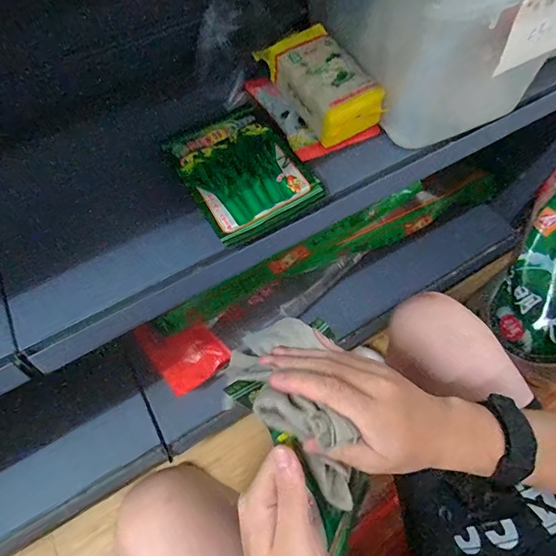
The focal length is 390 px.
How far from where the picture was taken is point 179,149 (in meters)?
0.483

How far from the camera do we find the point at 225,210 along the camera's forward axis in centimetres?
44.0

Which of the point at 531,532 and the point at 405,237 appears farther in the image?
the point at 405,237

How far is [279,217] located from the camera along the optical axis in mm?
448

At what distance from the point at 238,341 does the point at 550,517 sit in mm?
512

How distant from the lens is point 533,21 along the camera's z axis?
1.178 feet

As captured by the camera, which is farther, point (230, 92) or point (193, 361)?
point (193, 361)

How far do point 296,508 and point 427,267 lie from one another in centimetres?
76.7

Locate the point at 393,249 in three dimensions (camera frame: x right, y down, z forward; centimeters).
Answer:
(25.7, -6.3, 87.6)

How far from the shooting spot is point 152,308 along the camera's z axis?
56.8 cm

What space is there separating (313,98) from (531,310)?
53.4 centimetres

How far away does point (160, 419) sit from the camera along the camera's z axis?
0.751 m

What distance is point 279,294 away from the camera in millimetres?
802

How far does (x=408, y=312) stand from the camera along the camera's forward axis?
48.8cm

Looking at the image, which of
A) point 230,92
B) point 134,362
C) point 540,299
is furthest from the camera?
point 134,362

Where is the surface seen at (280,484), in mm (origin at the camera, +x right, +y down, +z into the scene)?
(2, 136, 258)

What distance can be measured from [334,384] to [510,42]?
35.7 centimetres

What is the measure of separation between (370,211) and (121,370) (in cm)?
58.7

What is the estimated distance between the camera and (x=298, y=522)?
9.68 inches

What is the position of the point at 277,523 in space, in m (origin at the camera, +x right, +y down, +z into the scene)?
(-0.001, 0.156, 0.249)

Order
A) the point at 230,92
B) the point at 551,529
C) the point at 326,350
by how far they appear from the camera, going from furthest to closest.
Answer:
the point at 230,92
the point at 551,529
the point at 326,350

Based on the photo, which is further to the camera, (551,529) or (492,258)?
(492,258)

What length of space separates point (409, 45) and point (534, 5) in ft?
0.365
